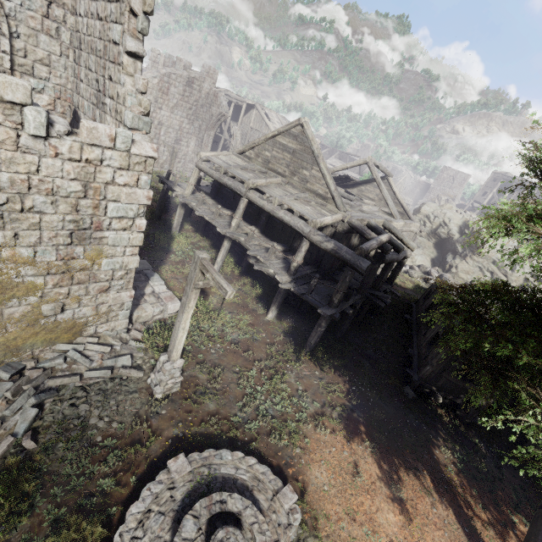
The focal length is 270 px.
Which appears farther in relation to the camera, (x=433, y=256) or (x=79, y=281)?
(x=433, y=256)

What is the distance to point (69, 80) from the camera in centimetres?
910

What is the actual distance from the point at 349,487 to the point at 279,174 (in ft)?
45.9

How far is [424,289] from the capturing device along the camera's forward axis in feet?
79.2

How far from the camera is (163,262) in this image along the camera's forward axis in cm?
1478

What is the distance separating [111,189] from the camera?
664 cm

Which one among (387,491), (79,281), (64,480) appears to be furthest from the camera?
(387,491)

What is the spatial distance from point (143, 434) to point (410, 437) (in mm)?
9007

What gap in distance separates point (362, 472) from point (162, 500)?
571 centimetres

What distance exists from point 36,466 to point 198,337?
5.63 meters

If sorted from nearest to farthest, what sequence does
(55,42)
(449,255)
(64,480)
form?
1. (64,480)
2. (55,42)
3. (449,255)

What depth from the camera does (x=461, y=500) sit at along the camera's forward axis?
27.4 ft

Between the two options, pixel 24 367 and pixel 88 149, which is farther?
pixel 24 367

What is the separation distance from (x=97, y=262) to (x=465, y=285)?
11.0 metres

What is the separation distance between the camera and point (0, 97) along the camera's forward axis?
459 centimetres

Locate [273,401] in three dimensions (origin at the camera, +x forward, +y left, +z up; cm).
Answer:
(932, -7, -450)

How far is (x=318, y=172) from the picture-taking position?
13656mm

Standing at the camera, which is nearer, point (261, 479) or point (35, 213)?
point (35, 213)

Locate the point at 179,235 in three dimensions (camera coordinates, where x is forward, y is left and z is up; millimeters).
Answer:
(17203, 5833, 2231)

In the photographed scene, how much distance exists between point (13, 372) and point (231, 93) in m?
44.2

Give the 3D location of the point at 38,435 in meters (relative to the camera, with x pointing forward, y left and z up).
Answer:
(6.45, 5.54, -3.92)

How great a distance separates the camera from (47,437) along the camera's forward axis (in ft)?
21.2

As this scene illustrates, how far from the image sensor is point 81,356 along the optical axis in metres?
8.00
